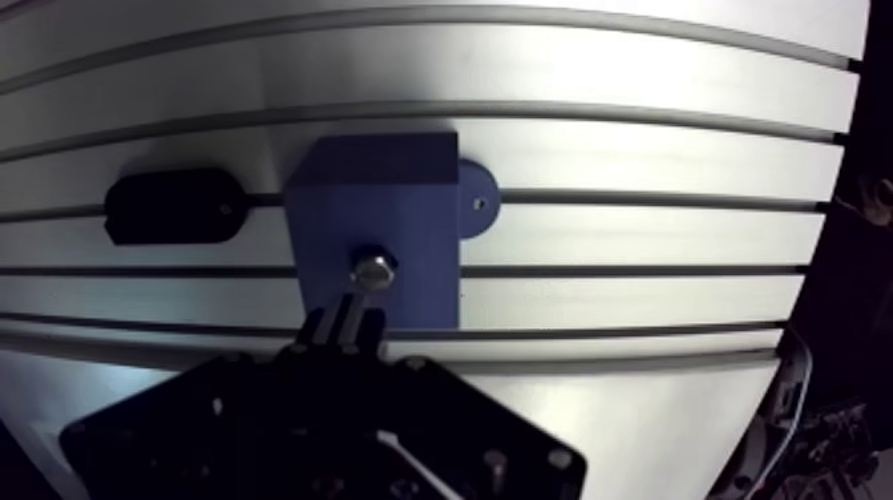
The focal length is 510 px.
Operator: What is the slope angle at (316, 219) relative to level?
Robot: 3 deg
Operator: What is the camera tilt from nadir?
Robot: 31 deg
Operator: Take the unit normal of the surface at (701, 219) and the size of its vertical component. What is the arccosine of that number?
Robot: 0 deg
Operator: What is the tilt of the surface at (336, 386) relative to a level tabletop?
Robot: 77 deg
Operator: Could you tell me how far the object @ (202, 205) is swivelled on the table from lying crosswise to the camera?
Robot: 1 deg
